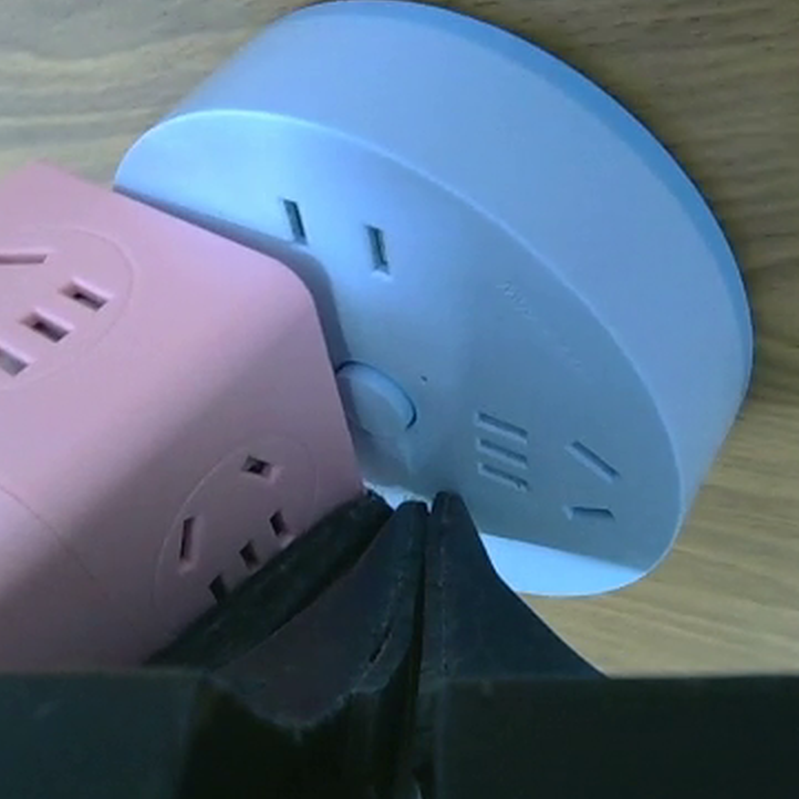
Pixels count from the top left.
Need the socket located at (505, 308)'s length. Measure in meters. 0.087
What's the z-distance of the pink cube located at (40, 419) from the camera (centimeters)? 10.4
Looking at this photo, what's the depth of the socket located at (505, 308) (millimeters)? 109
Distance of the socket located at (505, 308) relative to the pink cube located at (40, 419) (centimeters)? 5.8
